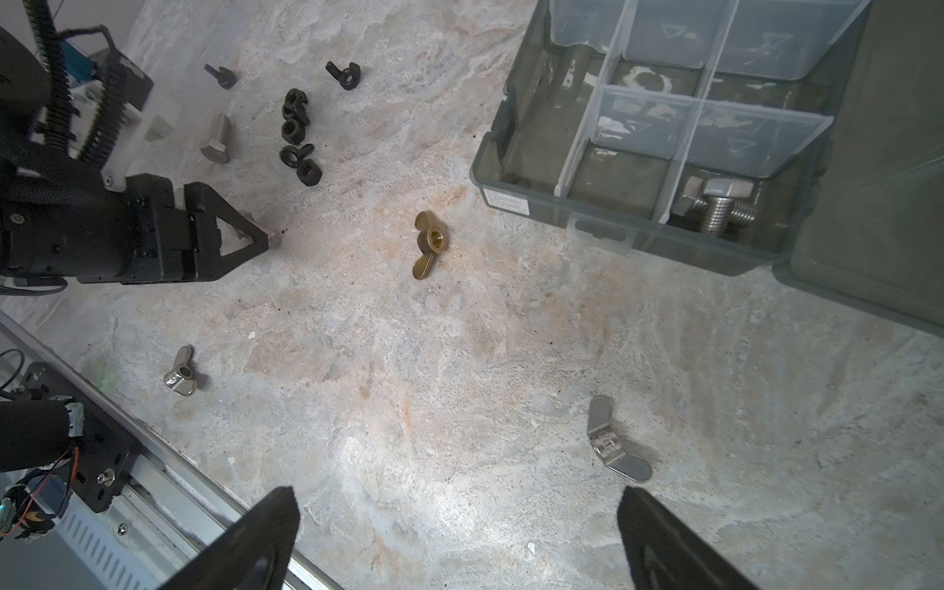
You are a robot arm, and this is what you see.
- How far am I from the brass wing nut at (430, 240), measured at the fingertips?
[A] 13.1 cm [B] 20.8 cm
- B
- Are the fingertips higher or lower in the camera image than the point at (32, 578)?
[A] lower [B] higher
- B
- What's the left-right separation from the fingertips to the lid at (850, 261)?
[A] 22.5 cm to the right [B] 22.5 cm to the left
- A
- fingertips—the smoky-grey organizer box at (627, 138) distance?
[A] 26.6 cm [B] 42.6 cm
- A
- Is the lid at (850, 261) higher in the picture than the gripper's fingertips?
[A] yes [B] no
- A
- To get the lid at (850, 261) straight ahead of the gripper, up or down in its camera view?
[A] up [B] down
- A
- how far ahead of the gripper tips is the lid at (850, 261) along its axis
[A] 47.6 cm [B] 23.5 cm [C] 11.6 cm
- C
